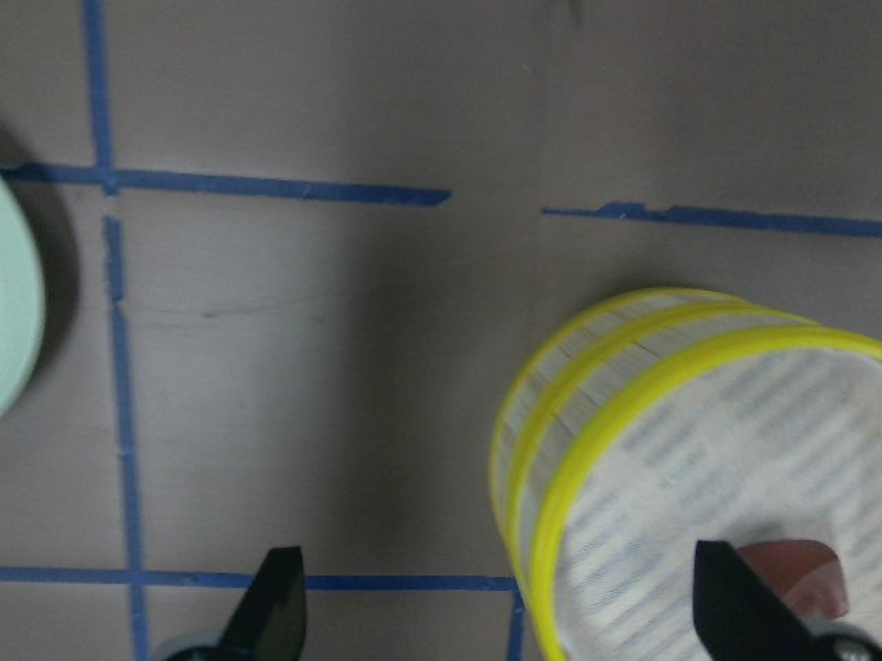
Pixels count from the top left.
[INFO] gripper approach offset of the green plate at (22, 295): 0.231 m
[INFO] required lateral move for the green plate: Left
